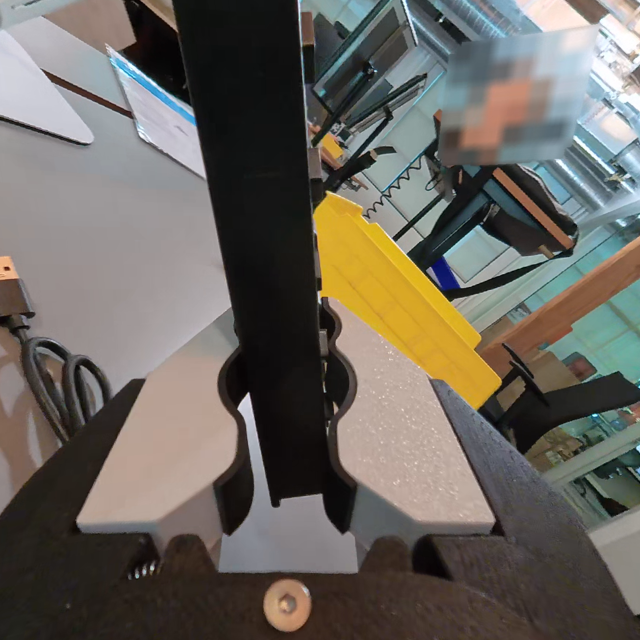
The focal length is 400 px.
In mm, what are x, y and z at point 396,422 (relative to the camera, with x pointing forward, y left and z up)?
(82, -15, -22)

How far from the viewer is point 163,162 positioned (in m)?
0.436

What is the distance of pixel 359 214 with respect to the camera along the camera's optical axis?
0.619m

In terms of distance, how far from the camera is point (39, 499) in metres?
0.062

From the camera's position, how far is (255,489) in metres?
0.206

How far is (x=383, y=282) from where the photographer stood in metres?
0.444

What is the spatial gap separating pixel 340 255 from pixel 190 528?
0.408 meters

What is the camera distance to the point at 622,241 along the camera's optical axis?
5207 millimetres

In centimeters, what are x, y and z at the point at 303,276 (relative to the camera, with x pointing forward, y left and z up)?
(8.8, 0.4, 0.9)

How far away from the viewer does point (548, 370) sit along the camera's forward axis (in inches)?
162.23

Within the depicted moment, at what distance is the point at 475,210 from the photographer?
5.752ft

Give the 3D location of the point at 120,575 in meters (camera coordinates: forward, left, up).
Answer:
(0.053, 0.029, -0.037)

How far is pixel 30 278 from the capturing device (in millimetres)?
188
